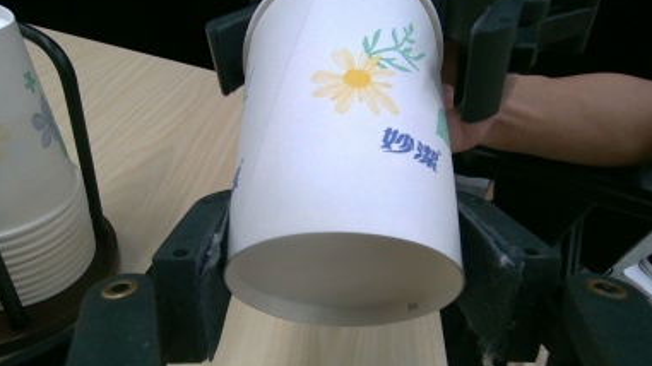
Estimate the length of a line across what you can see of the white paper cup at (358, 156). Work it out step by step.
True size ≈ 4.3 cm
Endpoints: (240, 156), (449, 156)
Size in pixels = 449 - 240 = 209 px
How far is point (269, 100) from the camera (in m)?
0.08
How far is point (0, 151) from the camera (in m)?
0.14
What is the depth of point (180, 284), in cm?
6.7
